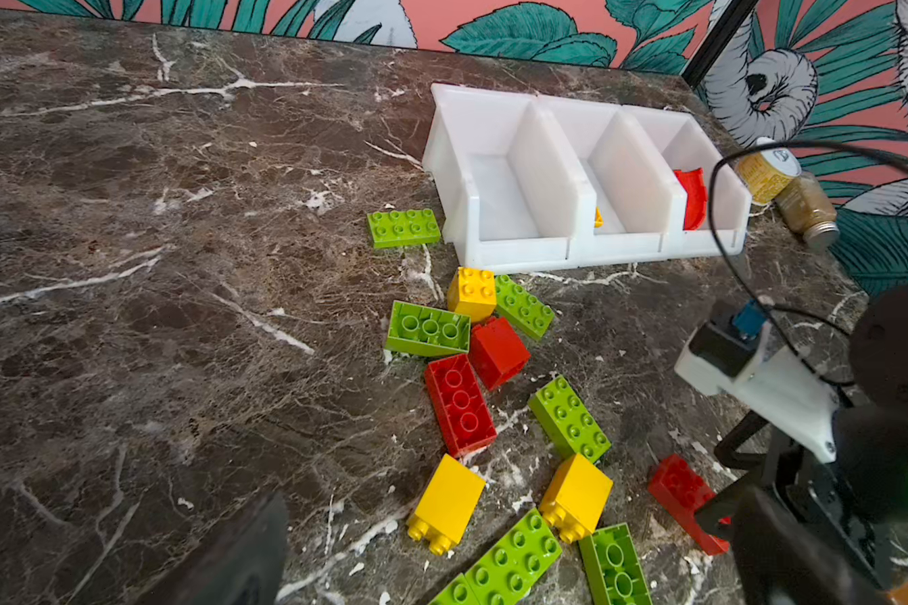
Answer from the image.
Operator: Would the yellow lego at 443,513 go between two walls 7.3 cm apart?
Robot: Yes.
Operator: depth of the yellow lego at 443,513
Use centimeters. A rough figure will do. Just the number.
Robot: 28
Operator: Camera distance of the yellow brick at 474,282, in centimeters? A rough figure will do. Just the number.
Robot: 38
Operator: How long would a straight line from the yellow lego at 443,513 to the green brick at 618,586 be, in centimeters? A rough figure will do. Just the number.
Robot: 13
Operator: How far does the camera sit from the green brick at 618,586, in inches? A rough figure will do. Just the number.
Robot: 12
